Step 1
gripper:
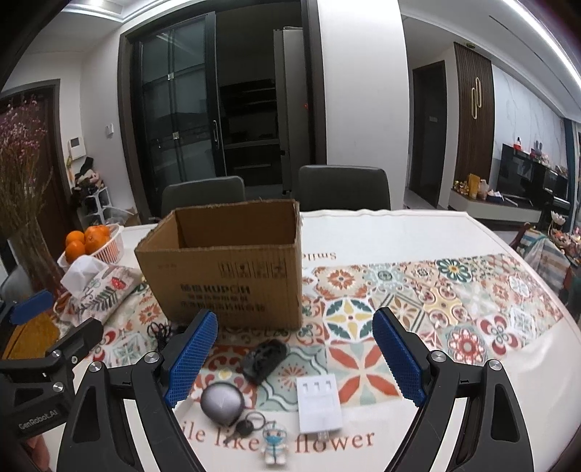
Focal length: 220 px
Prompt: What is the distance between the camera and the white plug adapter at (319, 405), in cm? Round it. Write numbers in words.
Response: Twenty-one centimetres

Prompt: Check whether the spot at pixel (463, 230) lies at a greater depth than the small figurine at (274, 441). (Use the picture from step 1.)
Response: Yep

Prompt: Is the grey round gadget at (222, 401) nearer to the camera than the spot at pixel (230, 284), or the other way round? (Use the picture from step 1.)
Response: The grey round gadget at (222, 401)

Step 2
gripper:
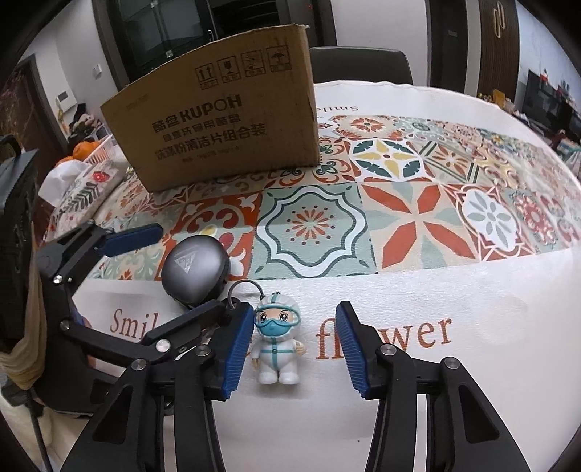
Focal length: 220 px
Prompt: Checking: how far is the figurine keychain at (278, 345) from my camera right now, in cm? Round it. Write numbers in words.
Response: Eleven centimetres

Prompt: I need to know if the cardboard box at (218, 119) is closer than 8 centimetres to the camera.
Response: Nope

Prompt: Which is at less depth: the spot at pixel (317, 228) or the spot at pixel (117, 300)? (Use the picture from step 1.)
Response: The spot at pixel (117, 300)

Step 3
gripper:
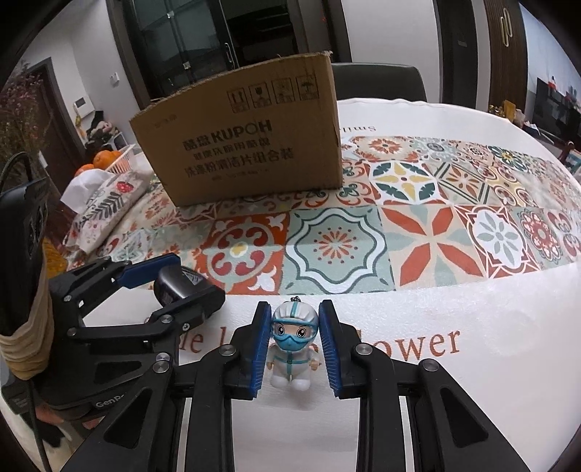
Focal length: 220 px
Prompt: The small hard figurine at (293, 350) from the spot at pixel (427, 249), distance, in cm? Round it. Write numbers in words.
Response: Fourteen centimetres

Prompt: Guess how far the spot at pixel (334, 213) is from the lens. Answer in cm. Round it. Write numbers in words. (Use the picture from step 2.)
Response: Eighteen centimetres

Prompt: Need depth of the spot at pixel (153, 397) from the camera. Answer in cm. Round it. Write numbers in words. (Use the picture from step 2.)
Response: Six centimetres

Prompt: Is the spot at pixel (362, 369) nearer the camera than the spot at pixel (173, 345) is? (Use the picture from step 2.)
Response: Yep

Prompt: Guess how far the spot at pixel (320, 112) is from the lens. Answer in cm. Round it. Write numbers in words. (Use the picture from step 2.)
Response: Thirty-three centimetres

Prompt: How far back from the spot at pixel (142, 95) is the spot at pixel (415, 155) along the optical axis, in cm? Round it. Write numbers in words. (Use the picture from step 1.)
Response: One hundred eighty-seven centimetres

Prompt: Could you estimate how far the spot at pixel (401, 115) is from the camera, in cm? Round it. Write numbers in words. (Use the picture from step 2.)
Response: Thirty centimetres

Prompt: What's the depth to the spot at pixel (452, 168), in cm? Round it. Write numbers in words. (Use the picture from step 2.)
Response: Twenty centimetres

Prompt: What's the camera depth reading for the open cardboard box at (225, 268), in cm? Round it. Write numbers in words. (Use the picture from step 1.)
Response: Twenty-six centimetres

